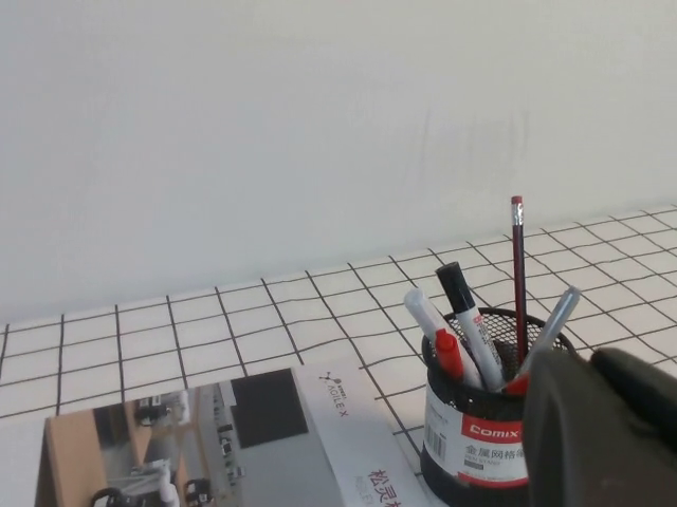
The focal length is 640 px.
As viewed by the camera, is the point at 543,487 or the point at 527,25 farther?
the point at 527,25

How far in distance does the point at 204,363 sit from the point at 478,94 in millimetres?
376

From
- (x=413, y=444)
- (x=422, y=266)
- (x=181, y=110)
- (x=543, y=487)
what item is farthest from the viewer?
(x=422, y=266)

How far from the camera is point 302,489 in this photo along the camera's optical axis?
0.42 metres

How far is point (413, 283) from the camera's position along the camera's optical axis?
0.65 metres

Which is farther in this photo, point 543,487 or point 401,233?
point 401,233

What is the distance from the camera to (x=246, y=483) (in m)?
0.42

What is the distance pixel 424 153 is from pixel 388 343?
21.4cm

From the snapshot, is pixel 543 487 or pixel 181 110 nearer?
pixel 543 487

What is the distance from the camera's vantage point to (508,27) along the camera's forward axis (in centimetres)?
62.1

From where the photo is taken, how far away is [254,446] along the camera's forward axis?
45.2 centimetres

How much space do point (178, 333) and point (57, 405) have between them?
0.391 feet

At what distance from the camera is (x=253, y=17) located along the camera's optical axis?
1.774 feet

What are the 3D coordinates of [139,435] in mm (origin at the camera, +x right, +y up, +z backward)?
(-139, -126, -464)

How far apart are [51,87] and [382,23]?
0.29 m

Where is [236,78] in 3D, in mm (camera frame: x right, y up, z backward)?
(-83, 159, -561)

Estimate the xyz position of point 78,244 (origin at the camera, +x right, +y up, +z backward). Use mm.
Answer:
(-230, 15, -586)

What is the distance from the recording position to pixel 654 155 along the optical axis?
2.505 feet

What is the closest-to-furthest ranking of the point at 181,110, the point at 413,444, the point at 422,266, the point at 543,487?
the point at 543,487, the point at 413,444, the point at 181,110, the point at 422,266

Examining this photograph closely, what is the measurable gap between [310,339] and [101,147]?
0.24 meters

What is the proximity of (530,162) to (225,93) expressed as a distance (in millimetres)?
346

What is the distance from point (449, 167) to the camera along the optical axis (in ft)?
2.23

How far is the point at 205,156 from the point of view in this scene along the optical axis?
58.6 centimetres
